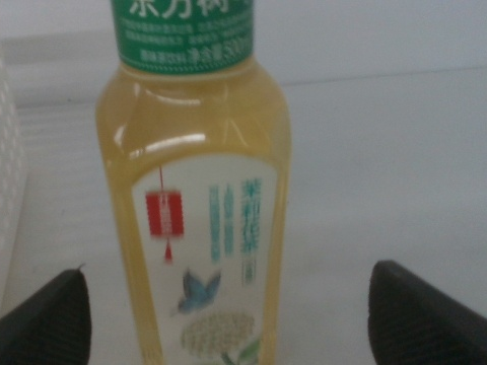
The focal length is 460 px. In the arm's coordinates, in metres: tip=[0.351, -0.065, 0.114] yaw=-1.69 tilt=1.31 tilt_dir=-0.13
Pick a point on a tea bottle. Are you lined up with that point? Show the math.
Tea bottle: at (191, 203)
Spot straight below the gripper: below the image
Error right in the image: about -0.011 m
Error up in the image: about 0.025 m
Image right, in the arm's axes = (cos(yaw), sin(yaw)) = (cos(-1.69), sin(-1.69)) = (-0.119, -0.993)
Image up, in the arm's axes = (-sin(yaw), cos(yaw)) = (0.993, -0.119)
Move = error right * image right + error up * image up = -0.011 * (-0.119, -0.993) + 0.025 * (0.993, -0.119) = (0.026, 0.008) m
Goal = tip + move = (0.351, -0.065) + (0.026, 0.008) = (0.377, -0.057) m
Distance to move = sqrt(0.026^2 + 0.008^2) = 0.027 m
Lined up (within 0.02 m)? 0.027 >= 0.02, so no
